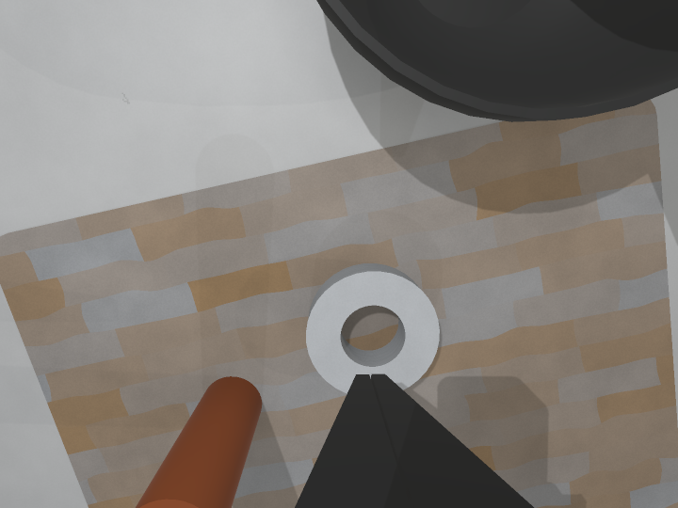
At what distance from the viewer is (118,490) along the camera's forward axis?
22.2cm

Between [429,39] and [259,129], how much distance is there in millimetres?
90

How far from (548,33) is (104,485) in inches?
13.06

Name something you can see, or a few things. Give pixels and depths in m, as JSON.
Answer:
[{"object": "cylinder", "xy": [208, 450], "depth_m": 0.154}]

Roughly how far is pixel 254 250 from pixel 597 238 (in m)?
0.180

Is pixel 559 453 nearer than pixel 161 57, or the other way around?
pixel 161 57

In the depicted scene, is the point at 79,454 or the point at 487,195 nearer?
the point at 487,195

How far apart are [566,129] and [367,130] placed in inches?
3.91

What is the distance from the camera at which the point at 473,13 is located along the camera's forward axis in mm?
177

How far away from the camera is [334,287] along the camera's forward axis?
0.183 m

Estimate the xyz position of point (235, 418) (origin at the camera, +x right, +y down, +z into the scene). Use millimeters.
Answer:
(-48, 77, 179)

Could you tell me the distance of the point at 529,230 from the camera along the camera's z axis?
20.0 centimetres

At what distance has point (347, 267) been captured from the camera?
201 millimetres

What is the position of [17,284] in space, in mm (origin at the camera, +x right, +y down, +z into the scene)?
(-167, 16, 199)

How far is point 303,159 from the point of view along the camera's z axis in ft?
0.628

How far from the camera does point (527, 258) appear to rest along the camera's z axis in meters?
0.202

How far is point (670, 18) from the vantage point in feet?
0.471

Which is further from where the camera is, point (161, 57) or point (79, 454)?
point (79, 454)
